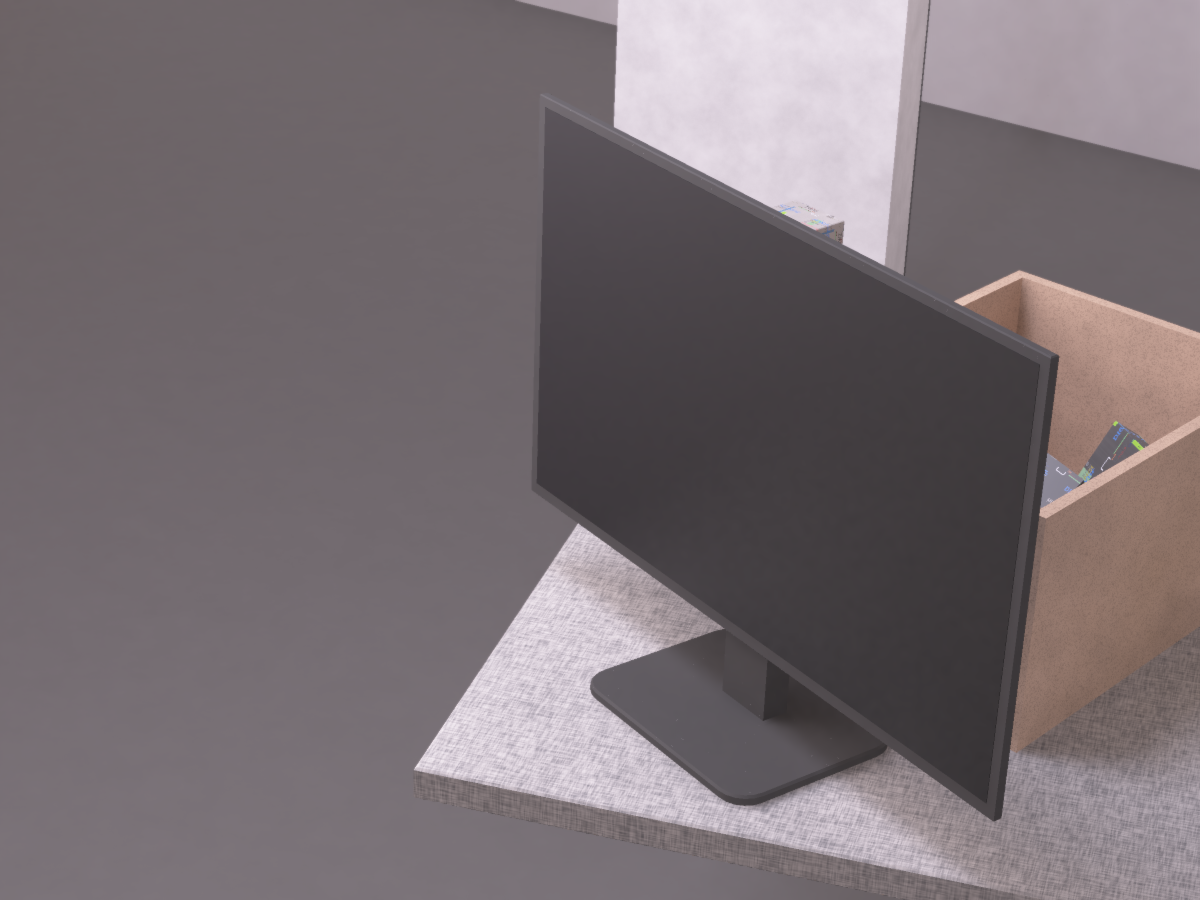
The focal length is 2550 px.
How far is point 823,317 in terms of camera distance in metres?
1.89

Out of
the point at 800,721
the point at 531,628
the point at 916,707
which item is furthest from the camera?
the point at 531,628

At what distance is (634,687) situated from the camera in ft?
7.05

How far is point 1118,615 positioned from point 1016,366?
49.1 centimetres

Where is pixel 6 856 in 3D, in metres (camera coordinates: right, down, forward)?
(-0.742, 0.509, 3.186)

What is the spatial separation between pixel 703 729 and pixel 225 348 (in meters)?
2.59

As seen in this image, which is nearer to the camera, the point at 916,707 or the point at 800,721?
the point at 916,707

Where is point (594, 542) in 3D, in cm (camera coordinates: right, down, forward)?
(-0.5, 8.7, 238.8)

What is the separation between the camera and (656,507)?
2.14 meters

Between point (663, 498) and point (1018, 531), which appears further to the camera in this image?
point (663, 498)

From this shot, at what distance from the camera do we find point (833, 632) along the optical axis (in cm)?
197.9

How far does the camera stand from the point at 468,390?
4413mm

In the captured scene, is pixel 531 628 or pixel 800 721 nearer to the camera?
pixel 800 721

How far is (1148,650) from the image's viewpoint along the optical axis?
7.289 ft

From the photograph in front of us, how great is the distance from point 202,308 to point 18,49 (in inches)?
62.03

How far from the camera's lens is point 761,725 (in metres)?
2.10

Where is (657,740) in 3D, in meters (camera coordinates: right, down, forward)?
(0.047, 0.237, 2.080)

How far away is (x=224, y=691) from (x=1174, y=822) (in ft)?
5.94

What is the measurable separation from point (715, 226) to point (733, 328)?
0.266ft

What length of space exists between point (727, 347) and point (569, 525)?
6.581 ft

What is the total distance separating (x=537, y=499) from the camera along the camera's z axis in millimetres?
4067

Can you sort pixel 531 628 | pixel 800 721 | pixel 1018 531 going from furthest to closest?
pixel 531 628, pixel 800 721, pixel 1018 531

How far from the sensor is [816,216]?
2578 millimetres
